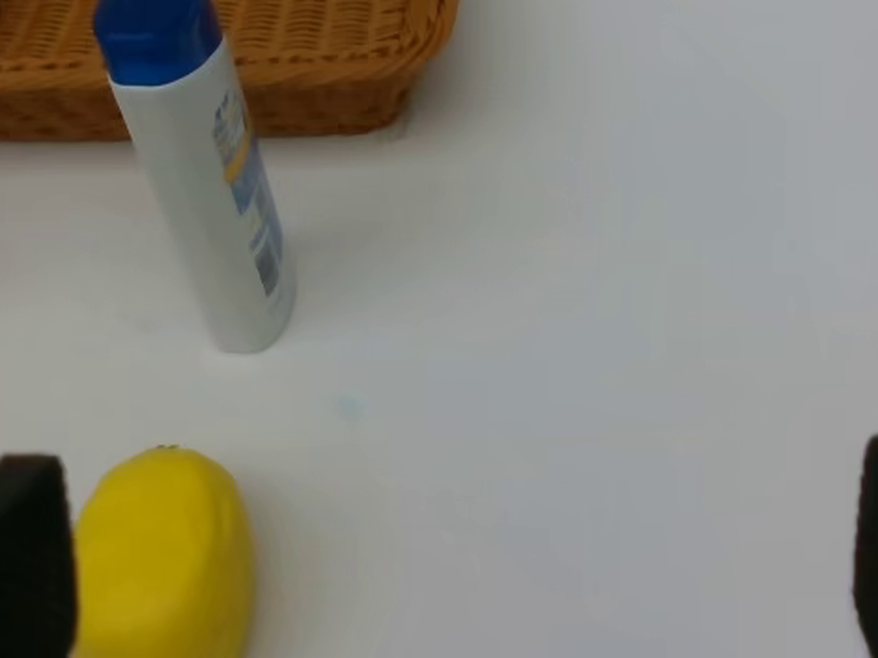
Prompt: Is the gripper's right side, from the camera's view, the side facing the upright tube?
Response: no

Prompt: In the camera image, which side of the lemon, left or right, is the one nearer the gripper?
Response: right

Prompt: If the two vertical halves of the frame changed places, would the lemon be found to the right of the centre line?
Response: yes

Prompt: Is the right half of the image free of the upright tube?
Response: yes

